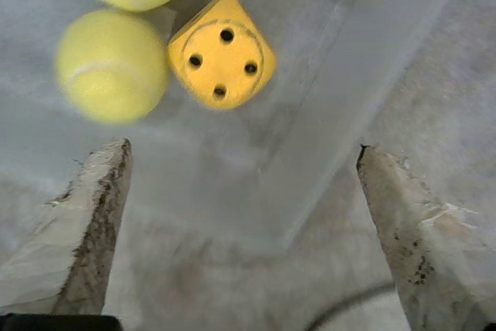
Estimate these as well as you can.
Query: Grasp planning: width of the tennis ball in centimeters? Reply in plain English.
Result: I'd say 6.7 centimeters.
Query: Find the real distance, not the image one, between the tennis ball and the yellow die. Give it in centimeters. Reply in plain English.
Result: Around 6.3 centimeters, point to point.
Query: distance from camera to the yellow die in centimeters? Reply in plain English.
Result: It's 18.9 centimeters away.
